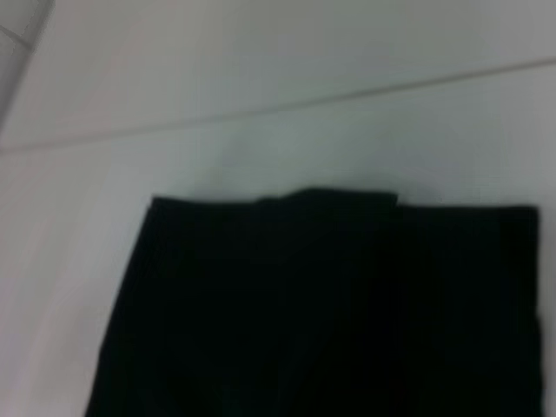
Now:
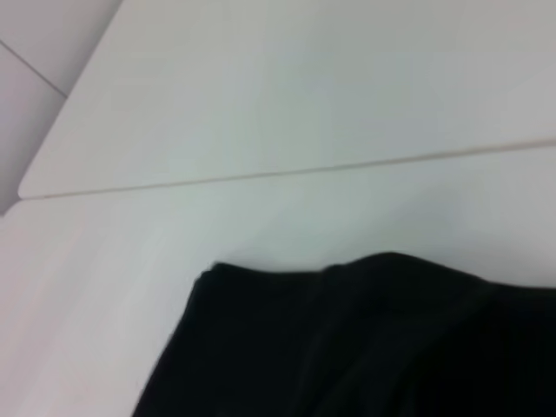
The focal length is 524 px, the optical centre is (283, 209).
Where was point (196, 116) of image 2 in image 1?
[146, 51]
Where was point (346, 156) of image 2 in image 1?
[285, 88]
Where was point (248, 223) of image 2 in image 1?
[201, 157]
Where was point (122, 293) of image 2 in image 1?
[94, 228]
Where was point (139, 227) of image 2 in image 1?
[103, 165]
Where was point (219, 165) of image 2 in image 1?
[171, 101]
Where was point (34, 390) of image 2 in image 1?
[27, 319]
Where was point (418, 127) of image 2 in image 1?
[348, 55]
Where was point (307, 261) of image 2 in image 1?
[253, 190]
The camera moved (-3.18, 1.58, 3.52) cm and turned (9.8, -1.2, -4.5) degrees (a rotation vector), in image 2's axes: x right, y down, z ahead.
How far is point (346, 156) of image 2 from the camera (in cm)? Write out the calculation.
Same point in image 1: (285, 88)
Lens distortion: small
With the camera's turn undone = (285, 88) rotated by (-9.8, 1.2, 4.5) degrees = (302, 180)
Disparity in x = 302 - 346 = -44 px
Pixels from centre = 302 - 283 = 19 px
Depth = (focal length * move right - pixels from centre * move ahead) / disparity = (524 * (-3.18) - 19 * 3.52) / (-44) = (-1666.32 - 66.88) / (-44) = -1733.2 / (-44) = 39.4 cm
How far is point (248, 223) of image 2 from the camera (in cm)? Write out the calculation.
Same point in image 1: (201, 157)
Lens distortion: small
With the camera's turn undone = (201, 157) rotated by (-9.8, 1.2, 4.5) degrees = (213, 241)
Disparity in x = 213 - 248 = -35 px
Pixels from centre = 213 - 283 = -70 px
Depth = (focal length * move right - pixels from centre * move ahead) / disparity = (524 * (-3.18) - (-70) * 3.52) / (-35) = (-1666.32 - (-246.4)) / (-35) = -1419.92 / (-35) = 40.6 cm
